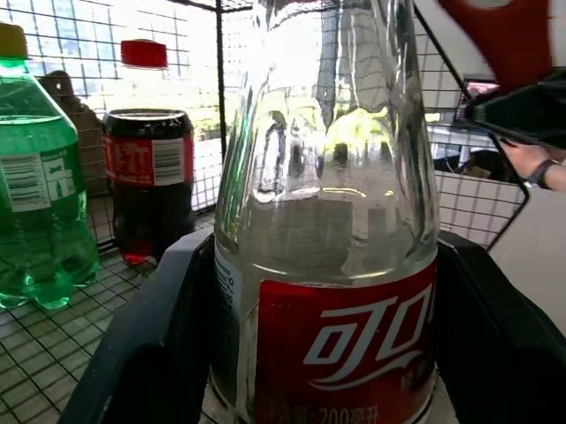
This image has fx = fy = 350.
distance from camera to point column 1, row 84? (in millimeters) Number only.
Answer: 179
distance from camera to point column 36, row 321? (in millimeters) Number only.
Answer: 210
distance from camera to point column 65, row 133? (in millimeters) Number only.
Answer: 200
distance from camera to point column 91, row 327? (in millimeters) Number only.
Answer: 209
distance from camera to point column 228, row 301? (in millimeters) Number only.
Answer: 69
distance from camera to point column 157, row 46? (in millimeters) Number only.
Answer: 228
